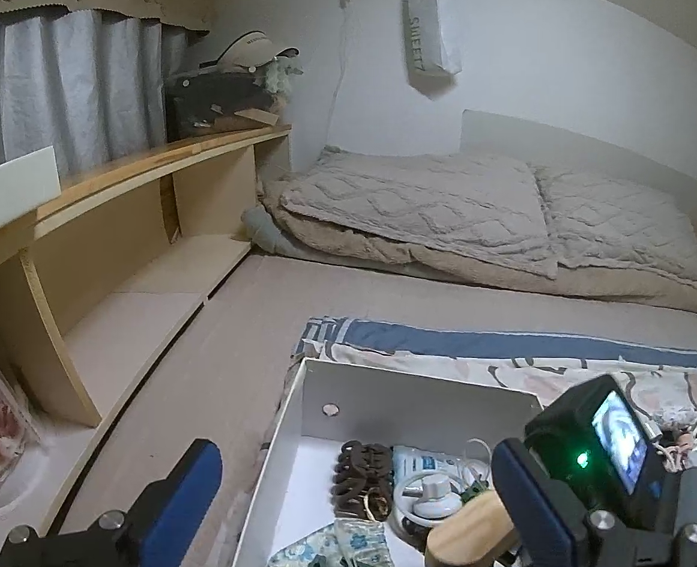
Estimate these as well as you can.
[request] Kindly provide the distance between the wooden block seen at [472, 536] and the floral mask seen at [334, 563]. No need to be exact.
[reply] 139 millimeters
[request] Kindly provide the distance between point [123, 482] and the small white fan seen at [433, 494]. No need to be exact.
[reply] 355 millimeters
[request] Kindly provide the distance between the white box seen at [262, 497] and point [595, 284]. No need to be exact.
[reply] 936 millimeters
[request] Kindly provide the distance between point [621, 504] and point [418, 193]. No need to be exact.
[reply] 867 millimeters
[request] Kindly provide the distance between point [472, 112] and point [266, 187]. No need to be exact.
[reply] 688 millimeters
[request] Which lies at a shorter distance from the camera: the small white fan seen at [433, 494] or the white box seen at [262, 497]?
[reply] The white box
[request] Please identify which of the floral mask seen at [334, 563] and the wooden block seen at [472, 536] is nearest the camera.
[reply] The wooden block
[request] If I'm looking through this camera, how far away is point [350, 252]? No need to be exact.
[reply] 863 millimeters
